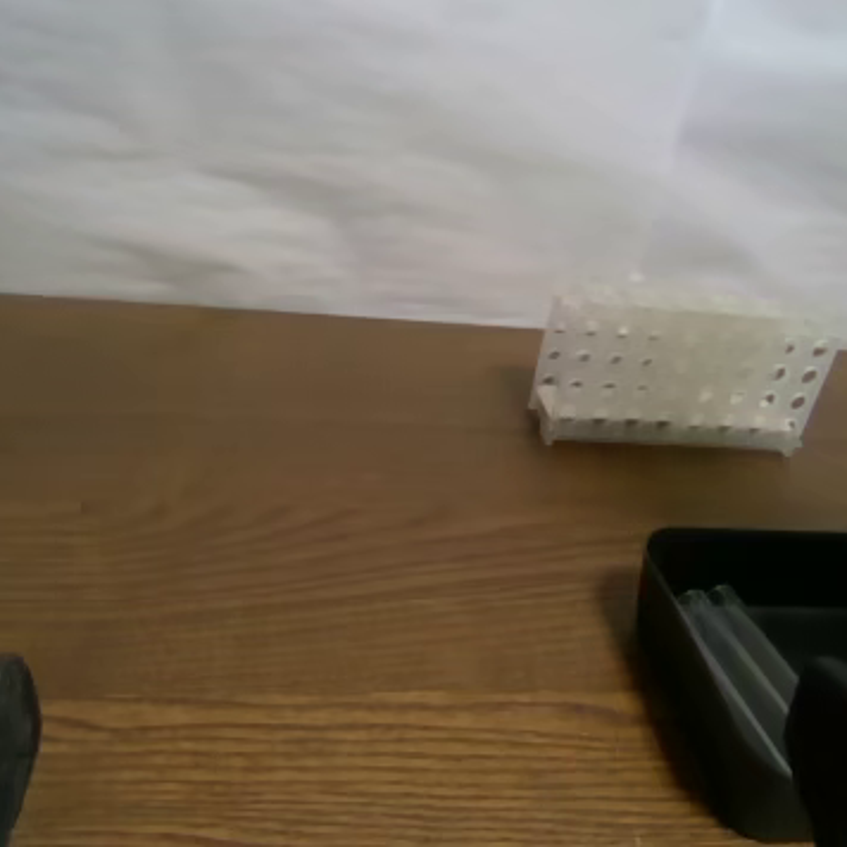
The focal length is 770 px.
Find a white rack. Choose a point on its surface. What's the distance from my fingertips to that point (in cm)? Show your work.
Where the fingertips would meet: pixel (410, 705), depth ≈ 9.7 cm
White rack: pixel (681, 379), depth ≈ 48.8 cm
Ahead = object depth - fingertip depth = 48.8 - 9.7 = 39.1 cm
Right of the fingertips ≈ 17.2 cm
Down from the fingertips ≈ -6.2 cm
Straight-line distance = √(ahead² + right² + down²) = √(39.1² + 17.2² + (-6.2)²) = 43.2 cm
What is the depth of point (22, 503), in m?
0.385
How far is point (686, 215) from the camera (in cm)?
62.5
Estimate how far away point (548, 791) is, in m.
0.281
